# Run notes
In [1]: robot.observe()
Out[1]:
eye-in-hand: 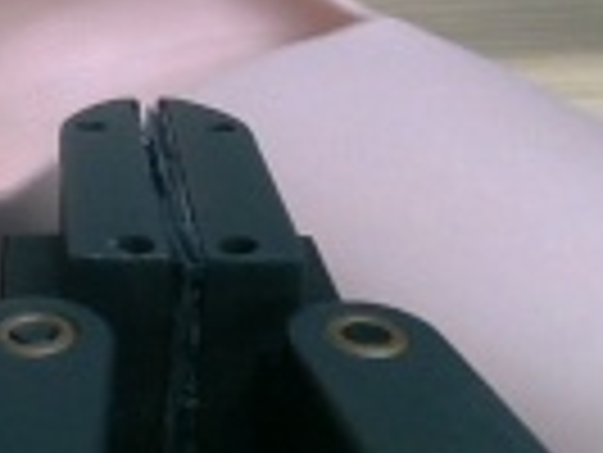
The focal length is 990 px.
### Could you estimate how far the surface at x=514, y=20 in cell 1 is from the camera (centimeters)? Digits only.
26.5

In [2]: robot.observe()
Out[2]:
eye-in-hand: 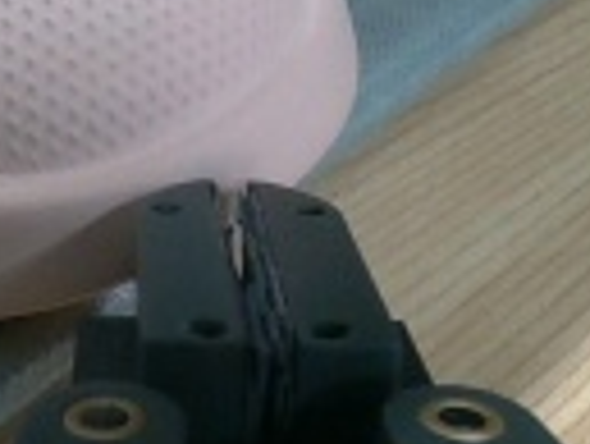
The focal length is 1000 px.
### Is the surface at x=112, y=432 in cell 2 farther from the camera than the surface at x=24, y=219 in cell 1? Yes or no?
No.

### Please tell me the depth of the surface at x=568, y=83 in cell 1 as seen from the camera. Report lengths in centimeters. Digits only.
26.1

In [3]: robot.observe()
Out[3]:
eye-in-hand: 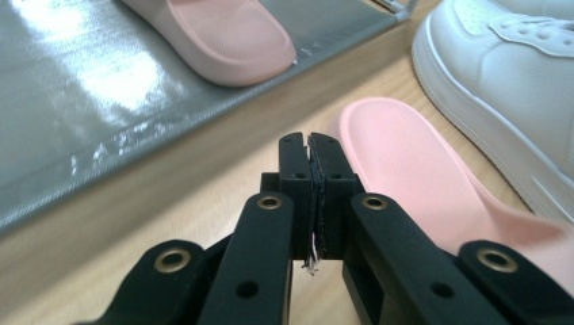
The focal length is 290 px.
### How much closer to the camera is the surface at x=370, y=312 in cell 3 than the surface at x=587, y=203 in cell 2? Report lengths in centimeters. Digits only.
9.6

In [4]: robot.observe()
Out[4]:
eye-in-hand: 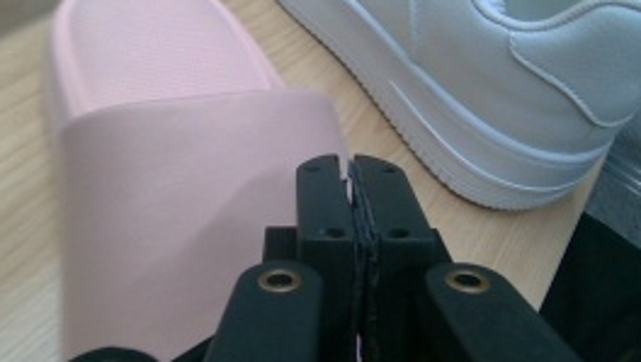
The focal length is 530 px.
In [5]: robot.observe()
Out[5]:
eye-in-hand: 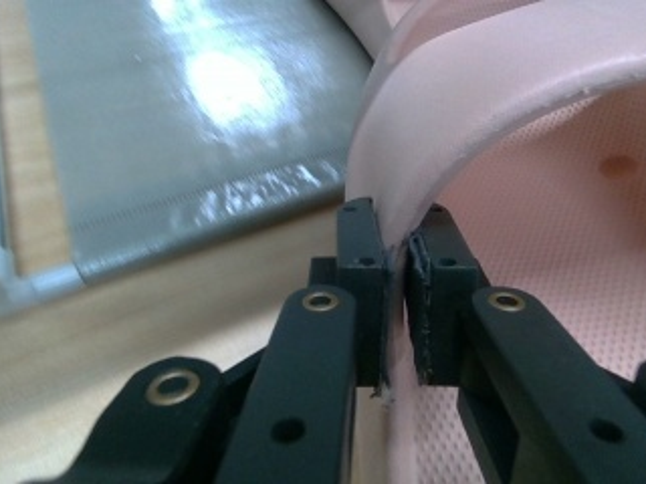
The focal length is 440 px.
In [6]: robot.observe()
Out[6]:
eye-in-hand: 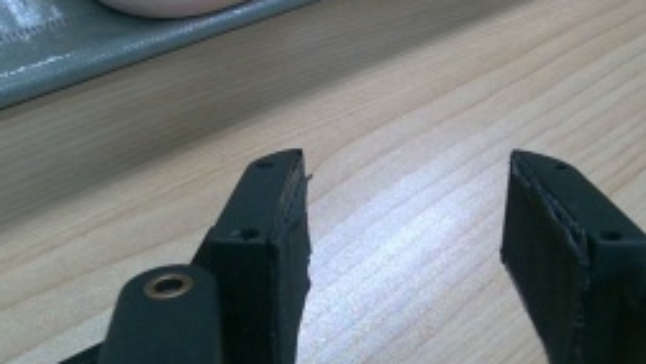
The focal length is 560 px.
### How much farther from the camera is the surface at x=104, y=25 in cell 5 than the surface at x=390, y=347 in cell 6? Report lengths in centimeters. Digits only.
12.1

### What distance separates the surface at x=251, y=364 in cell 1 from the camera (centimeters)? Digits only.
8.5

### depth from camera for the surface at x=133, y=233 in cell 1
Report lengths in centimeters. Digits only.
8.5

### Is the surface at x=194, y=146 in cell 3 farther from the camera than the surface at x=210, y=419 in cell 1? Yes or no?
Yes.

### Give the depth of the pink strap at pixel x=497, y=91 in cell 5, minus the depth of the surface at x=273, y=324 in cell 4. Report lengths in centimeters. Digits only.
2.2

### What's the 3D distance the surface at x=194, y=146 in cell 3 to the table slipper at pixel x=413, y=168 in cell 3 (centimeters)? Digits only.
15.1

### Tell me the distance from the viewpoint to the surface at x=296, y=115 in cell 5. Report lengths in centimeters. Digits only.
24.9

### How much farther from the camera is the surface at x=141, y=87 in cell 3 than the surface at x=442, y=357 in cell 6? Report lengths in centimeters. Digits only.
7.3

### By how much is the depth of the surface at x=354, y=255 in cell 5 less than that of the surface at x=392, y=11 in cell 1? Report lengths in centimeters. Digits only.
16.5

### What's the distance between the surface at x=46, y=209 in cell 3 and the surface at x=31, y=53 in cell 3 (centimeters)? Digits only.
15.2

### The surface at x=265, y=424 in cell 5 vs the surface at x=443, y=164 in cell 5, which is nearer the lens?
surface at x=265, y=424 in cell 5

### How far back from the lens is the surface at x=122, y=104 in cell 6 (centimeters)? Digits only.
20.1

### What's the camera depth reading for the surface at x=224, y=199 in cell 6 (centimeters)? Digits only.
18.5

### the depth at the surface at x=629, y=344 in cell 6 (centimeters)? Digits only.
7.7

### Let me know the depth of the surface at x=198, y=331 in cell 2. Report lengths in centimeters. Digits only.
7.9

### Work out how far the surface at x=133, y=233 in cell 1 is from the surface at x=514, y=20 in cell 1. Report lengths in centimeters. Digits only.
19.9

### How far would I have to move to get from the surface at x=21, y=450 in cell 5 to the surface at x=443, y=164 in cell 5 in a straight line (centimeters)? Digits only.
16.8

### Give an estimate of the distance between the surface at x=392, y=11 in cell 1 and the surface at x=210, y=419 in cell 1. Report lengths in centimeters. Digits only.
18.1

